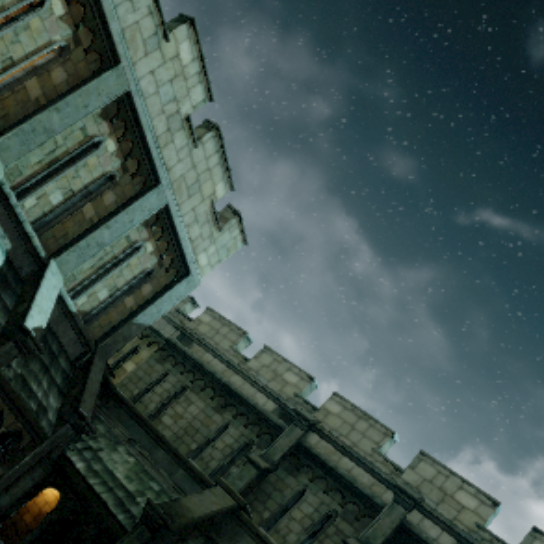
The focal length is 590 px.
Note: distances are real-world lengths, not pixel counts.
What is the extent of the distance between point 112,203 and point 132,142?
1.55 meters

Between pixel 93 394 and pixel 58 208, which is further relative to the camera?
pixel 93 394

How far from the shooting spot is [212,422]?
19.4 m

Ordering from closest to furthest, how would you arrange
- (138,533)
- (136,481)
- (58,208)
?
1. (138,533)
2. (58,208)
3. (136,481)

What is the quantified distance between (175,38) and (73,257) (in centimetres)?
550

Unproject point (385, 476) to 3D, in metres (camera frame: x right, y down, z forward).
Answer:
(2.87, 5.60, 17.16)

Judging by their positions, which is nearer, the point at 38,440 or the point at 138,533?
the point at 138,533

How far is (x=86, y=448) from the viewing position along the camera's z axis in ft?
46.7

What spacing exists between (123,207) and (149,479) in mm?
6703

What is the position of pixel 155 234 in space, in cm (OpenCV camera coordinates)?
(-319, -98, 1549)

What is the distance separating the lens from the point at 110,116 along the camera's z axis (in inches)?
512

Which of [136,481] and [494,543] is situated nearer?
[136,481]

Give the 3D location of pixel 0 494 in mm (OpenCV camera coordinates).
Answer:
(-6407, 5286, 12924)

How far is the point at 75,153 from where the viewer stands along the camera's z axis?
12621 mm

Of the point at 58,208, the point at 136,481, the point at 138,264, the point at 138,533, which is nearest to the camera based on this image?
the point at 138,533

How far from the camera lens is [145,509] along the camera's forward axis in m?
12.0

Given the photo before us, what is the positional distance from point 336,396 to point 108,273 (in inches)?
334

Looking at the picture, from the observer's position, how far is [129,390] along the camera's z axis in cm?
2065

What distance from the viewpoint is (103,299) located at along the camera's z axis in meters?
15.0

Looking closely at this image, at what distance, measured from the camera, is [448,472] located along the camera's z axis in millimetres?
17249

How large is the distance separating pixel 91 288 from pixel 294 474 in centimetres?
821

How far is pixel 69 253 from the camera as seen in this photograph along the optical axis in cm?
1334

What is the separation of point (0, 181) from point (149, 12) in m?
4.79
